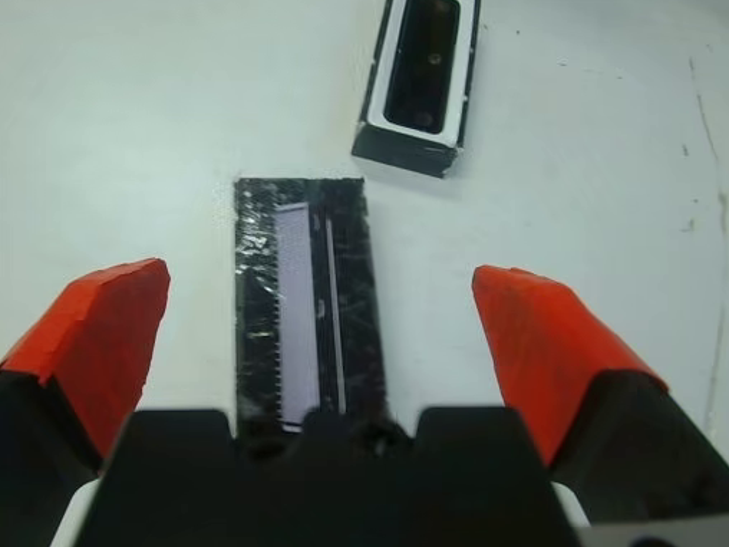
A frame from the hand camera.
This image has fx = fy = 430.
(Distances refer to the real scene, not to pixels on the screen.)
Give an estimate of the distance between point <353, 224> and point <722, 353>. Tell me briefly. approx 21.1 cm
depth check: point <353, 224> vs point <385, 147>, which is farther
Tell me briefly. It's point <385, 147>.
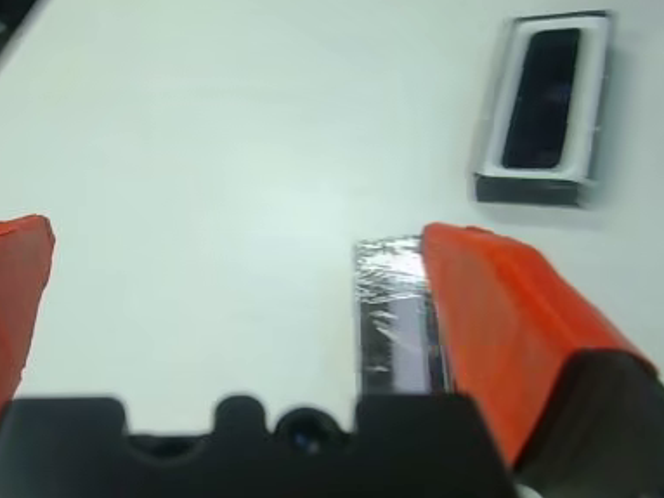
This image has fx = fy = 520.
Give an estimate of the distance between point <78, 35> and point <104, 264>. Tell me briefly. approx 32.5 cm
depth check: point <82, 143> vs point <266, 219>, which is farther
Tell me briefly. It's point <82, 143>.
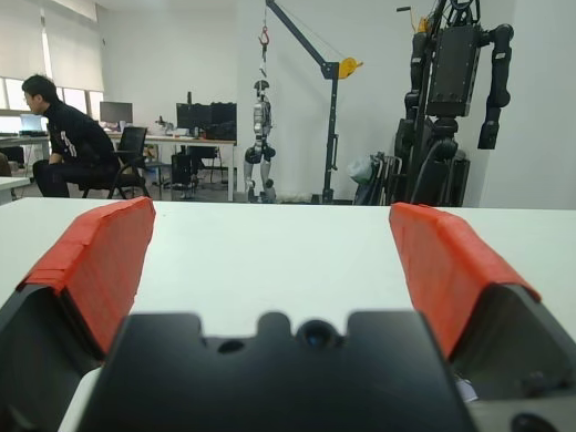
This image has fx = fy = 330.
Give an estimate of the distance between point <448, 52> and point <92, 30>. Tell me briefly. approx 429.7 cm
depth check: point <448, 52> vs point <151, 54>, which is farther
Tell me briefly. It's point <151, 54>.
